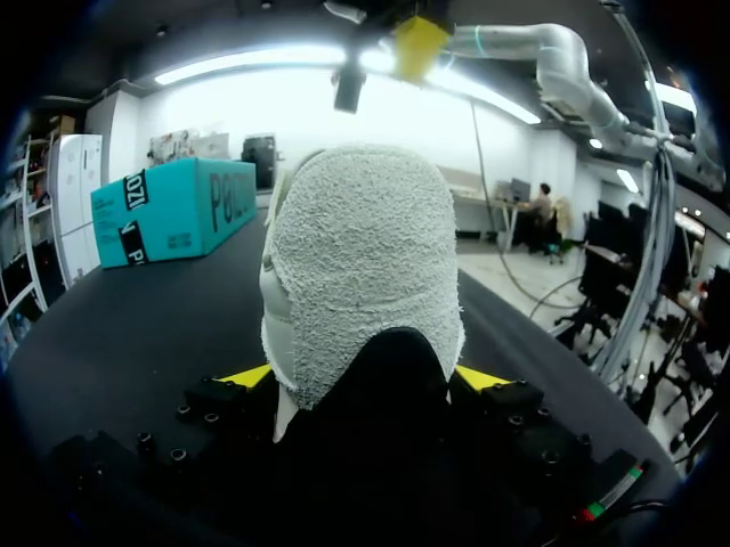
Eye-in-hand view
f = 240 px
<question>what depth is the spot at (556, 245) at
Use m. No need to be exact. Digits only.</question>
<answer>3.0</answer>
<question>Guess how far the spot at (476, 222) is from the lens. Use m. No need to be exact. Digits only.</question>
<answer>3.6</answer>
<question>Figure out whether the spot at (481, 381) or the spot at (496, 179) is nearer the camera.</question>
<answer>spot at (481, 381)</answer>
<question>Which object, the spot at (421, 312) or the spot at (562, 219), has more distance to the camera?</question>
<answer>spot at (562, 219)</answer>
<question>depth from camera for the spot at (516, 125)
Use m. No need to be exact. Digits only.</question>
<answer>3.2</answer>
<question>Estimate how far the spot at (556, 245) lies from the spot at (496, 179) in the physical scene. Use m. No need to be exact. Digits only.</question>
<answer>1.5</answer>
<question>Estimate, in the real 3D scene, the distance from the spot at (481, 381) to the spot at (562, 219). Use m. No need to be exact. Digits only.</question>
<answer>4.2</answer>
